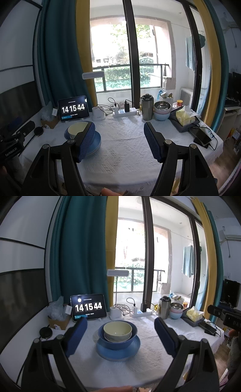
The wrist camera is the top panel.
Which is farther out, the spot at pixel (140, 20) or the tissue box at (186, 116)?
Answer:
The spot at pixel (140, 20) is further.
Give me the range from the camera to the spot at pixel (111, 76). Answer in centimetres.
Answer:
Somewhere near 219.9 centimetres.
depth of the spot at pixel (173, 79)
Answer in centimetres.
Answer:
213.7 centimetres, roughly.
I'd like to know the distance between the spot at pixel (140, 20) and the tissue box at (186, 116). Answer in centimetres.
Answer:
Roughly 243.7 centimetres in a straight line.
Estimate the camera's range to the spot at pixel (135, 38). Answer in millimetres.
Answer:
Roughly 662 millimetres from the viewpoint.
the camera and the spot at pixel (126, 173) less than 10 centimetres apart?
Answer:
no
